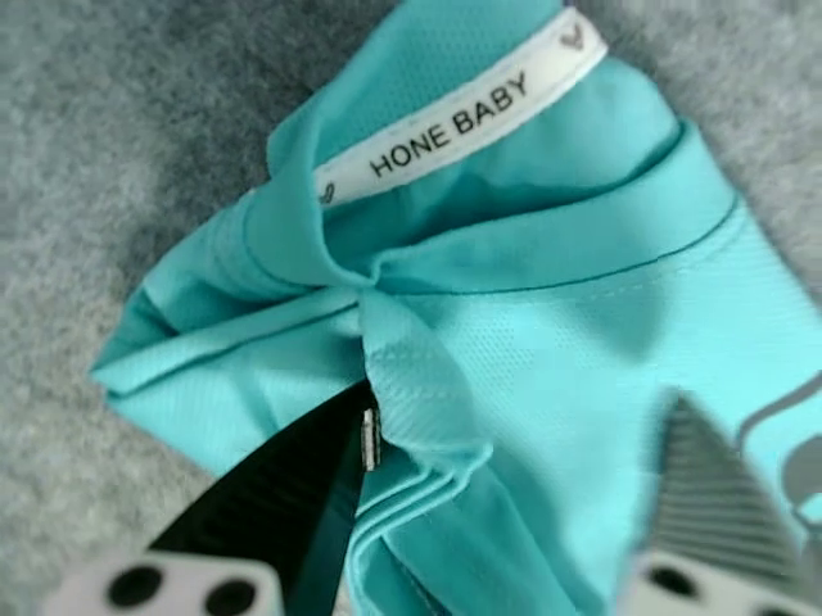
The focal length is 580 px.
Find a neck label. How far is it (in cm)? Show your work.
Position in the image: (450, 108)
Edge pixels: (444, 96), (478, 149)
Size in the image = sqrt((478 - 444)**2 + (149 - 96)**2) = 63 px
Actual size ~ 1.2 cm
Depth = focal length * actual size / size in the image = 580 * 1.2 / 63 = 11.0 cm
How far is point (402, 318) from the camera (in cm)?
11.7
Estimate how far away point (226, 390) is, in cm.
12.3
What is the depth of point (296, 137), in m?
0.112
